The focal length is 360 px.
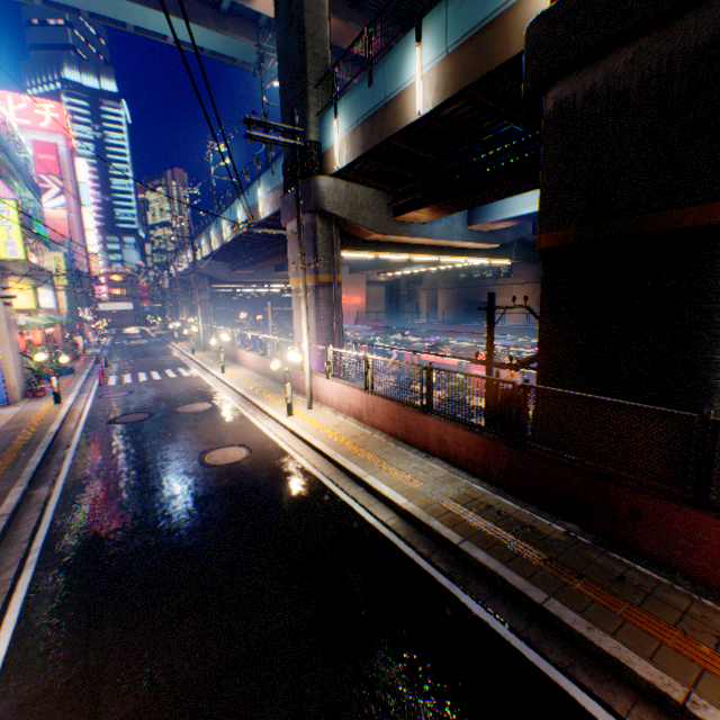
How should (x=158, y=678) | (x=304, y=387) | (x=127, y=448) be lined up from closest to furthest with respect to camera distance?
(x=158, y=678), (x=127, y=448), (x=304, y=387)

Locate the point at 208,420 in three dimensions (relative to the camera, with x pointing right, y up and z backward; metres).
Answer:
(-5.43, -2.16, -12.92)

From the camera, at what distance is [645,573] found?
4953 mm

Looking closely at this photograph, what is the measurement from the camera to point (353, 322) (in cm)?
5447

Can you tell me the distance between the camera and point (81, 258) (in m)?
54.2

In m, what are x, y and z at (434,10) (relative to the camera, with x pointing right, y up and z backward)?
(2.09, 9.78, -10.08)

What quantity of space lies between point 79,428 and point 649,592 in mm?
15625

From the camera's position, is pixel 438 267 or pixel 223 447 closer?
pixel 223 447

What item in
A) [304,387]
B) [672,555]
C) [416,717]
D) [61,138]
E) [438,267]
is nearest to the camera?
[416,717]

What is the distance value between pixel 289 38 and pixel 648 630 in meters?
22.1

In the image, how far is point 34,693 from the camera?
3.85m

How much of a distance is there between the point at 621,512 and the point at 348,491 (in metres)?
4.82

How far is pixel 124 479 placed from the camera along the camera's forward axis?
860 cm

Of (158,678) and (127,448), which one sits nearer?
(158,678)

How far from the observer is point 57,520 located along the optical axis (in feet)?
23.0

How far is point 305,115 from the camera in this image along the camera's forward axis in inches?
623

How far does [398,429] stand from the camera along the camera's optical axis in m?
9.83

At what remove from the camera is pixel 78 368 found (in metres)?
24.1

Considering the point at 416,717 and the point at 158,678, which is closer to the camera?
the point at 416,717

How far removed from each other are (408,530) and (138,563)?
175 inches

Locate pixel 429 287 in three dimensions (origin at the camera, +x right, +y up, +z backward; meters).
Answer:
(13.56, 14.22, -70.56)

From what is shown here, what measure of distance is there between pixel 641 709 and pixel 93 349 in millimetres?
43629

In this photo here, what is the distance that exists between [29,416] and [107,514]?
9.50 metres
